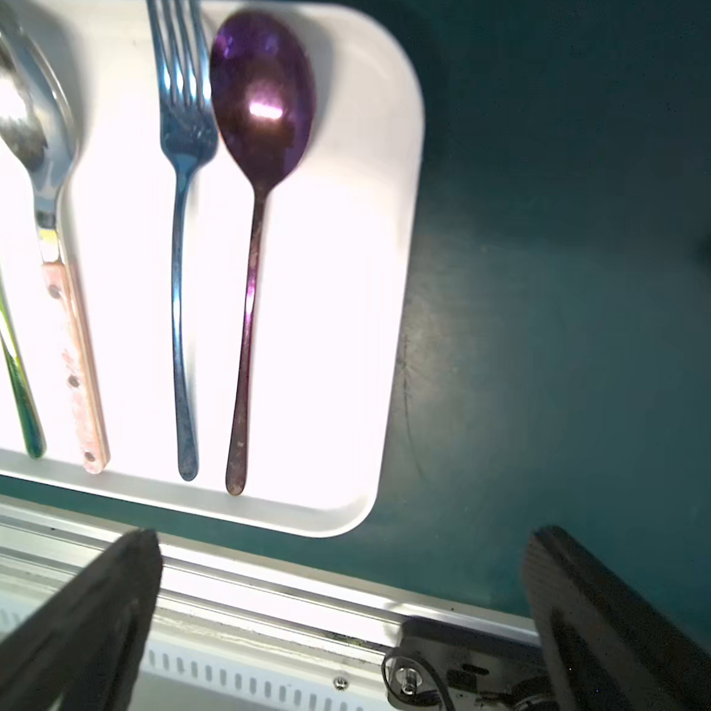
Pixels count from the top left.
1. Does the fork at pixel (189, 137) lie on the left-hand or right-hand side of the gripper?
That's left.
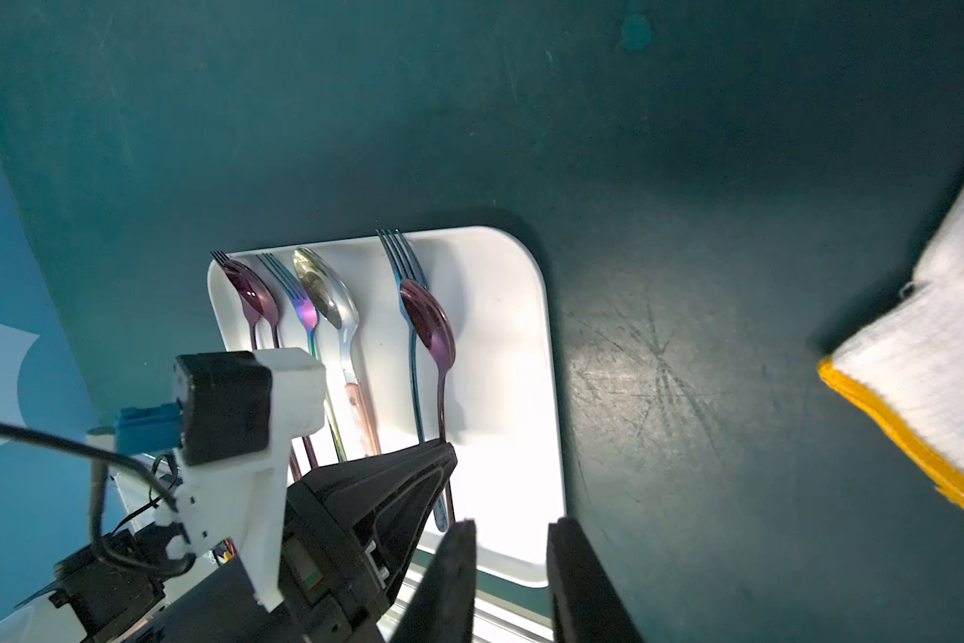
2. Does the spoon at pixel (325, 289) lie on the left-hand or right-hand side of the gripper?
That's left.
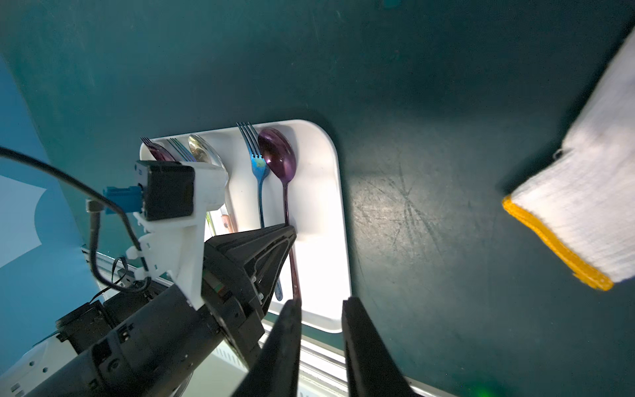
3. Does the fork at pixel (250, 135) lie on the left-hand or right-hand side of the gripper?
That's left.
